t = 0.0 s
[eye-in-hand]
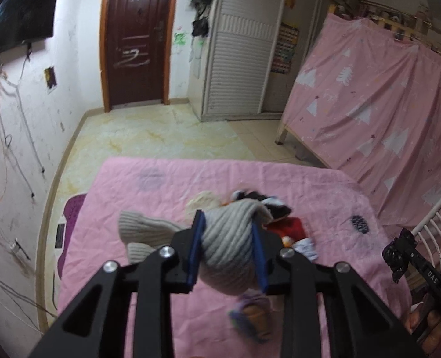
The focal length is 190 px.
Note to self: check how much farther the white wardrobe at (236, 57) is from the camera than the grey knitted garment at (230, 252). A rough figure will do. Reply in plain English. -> From the viewpoint, the white wardrobe at (236, 57) is farther than the grey knitted garment at (230, 252) by approximately 1.6 meters.
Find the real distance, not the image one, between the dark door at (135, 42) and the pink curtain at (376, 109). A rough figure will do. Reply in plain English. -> Straight-line distance, the dark door at (135, 42) to the pink curtain at (376, 109): 2.5 meters.
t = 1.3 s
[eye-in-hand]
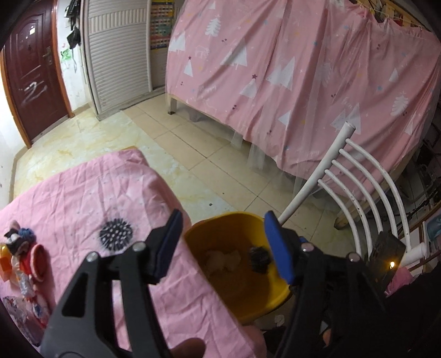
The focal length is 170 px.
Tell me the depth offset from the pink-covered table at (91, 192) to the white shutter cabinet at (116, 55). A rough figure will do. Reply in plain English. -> The white shutter cabinet at (116, 55) is more remote from the camera than the pink-covered table at (91, 192) by 1.0 meters.
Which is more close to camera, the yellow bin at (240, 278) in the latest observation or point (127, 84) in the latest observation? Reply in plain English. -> Between the yellow bin at (240, 278) in the latest observation and point (127, 84) in the latest observation, the one more in the foreground is the yellow bin at (240, 278) in the latest observation.
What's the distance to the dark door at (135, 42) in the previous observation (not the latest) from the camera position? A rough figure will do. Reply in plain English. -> The range from the camera to the dark door at (135, 42) in the previous observation (not the latest) is 1.6 meters.
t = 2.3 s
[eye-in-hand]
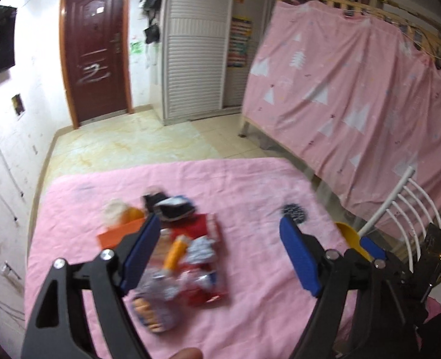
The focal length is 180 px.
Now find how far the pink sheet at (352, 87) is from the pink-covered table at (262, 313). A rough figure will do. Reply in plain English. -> The distance from the pink-covered table at (262, 313) to the pink sheet at (352, 87) is 1.4 meters.
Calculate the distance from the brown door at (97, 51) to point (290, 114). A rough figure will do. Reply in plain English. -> The distance from the brown door at (97, 51) to point (290, 114) is 2.3 meters.
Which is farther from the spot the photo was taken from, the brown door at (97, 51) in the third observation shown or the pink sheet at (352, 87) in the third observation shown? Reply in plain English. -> Of the brown door at (97, 51) in the third observation shown and the pink sheet at (352, 87) in the third observation shown, the camera is farther from the brown door.
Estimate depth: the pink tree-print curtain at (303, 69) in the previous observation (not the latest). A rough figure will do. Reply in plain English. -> Judging by eye, the pink tree-print curtain at (303, 69) in the previous observation (not the latest) is 0.8 meters from the camera.
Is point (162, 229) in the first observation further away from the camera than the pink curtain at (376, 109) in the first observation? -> nope
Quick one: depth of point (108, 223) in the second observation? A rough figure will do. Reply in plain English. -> Point (108, 223) in the second observation is at a depth of 0.2 meters.
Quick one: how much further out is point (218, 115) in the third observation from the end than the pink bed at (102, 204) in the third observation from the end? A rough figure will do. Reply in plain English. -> Relative to the pink bed at (102, 204) in the third observation from the end, point (218, 115) in the third observation from the end is further back by 1.8 meters.
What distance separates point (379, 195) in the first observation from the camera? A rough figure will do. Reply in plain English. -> The estimated depth of point (379, 195) in the first observation from the camera is 1.0 meters.
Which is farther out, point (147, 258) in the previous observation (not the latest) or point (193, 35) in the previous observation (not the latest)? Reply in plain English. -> Comparing point (193, 35) in the previous observation (not the latest) and point (147, 258) in the previous observation (not the latest), the more distant object is point (193, 35) in the previous observation (not the latest).
